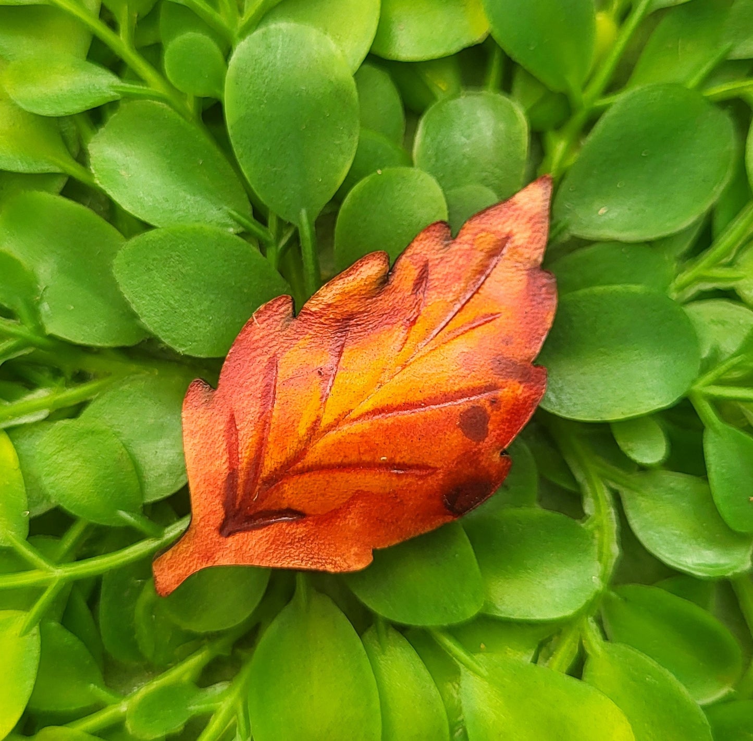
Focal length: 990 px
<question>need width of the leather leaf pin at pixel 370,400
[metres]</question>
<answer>Close to 0.035 m.</answer>
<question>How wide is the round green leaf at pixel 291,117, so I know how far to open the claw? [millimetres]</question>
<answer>Looks like 16 mm.</answer>
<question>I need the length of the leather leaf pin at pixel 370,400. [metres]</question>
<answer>0.067 m.</answer>
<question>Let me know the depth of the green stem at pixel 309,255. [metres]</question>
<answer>Roughly 0.128 m from the viewpoint.</answer>
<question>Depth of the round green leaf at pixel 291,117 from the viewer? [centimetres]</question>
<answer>12.6 cm from the camera.</answer>
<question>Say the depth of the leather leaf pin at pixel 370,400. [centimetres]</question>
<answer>Somewhere near 12.1 cm.</answer>
